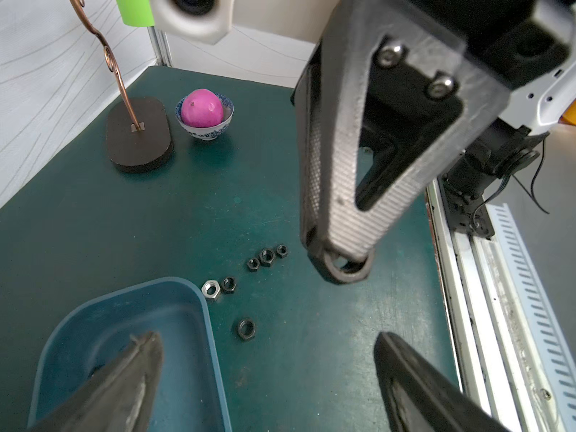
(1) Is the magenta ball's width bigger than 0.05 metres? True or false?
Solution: True
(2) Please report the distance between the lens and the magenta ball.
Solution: 0.447 metres
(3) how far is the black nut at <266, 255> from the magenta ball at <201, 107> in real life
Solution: 0.282 metres
